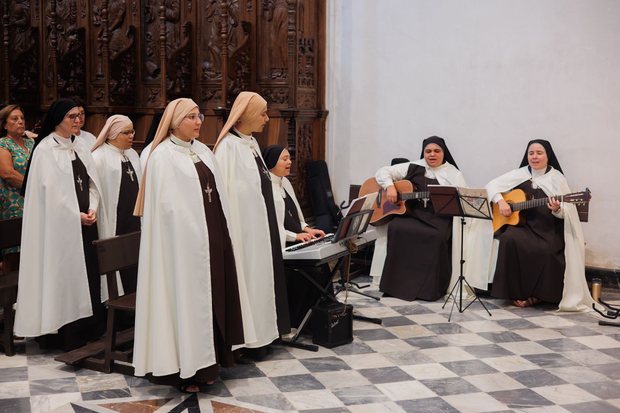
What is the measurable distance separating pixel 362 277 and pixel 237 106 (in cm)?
374

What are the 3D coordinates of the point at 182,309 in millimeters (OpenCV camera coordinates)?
(-831, 673, 4094)

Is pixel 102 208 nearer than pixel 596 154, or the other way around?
pixel 102 208

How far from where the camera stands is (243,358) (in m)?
5.13

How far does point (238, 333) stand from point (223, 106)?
4159mm

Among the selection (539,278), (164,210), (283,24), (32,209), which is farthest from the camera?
(283,24)

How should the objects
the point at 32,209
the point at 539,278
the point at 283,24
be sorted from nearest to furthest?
the point at 32,209
the point at 539,278
the point at 283,24

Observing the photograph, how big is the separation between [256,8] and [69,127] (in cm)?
372

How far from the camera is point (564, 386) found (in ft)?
15.1

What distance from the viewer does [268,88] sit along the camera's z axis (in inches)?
324

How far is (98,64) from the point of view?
29.6ft

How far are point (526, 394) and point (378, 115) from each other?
4.86 m

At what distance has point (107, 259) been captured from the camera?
15.2 ft

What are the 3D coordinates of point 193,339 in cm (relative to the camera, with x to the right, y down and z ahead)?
(-77, 88, 416)

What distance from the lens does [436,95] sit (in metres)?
8.15

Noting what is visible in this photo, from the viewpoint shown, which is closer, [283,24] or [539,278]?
[539,278]

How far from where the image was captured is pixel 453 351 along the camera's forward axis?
534 cm

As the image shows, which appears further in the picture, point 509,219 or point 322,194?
point 322,194

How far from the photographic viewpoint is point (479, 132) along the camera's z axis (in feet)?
26.0

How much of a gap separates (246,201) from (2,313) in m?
2.88

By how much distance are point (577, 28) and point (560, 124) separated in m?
1.11

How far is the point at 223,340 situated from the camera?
14.3ft

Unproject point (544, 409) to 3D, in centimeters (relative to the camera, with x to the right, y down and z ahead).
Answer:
(158, 136, 423)
